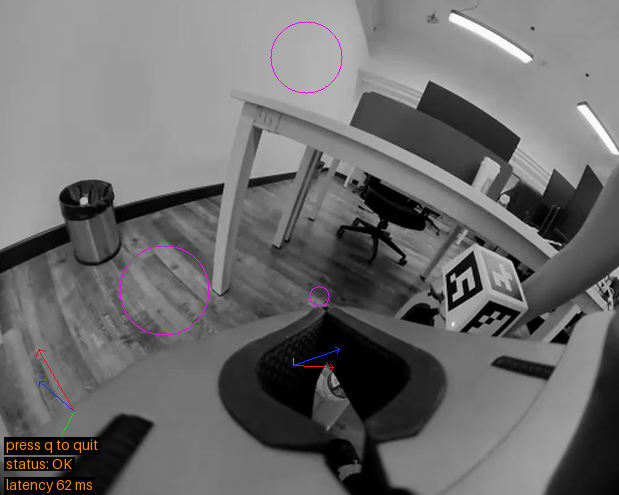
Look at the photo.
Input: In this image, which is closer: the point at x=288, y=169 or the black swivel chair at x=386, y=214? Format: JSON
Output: {"estimate": "black swivel chair at x=386, y=214"}
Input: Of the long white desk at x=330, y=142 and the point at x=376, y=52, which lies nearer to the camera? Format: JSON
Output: {"estimate": "long white desk at x=330, y=142"}
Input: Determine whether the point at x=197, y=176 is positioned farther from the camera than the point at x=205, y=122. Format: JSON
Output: {"estimate": true}
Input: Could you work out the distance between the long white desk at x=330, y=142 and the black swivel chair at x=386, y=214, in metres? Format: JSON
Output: {"estimate_m": 1.14}
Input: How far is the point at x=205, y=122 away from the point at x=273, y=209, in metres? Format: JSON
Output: {"estimate_m": 0.86}
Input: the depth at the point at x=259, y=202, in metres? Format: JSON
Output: {"estimate_m": 1.58}
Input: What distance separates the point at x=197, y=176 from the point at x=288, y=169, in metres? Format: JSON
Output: {"estimate_m": 1.32}
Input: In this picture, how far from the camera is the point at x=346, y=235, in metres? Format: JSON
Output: {"estimate_m": 1.70}
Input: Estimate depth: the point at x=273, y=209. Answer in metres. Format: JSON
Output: {"estimate_m": 1.58}
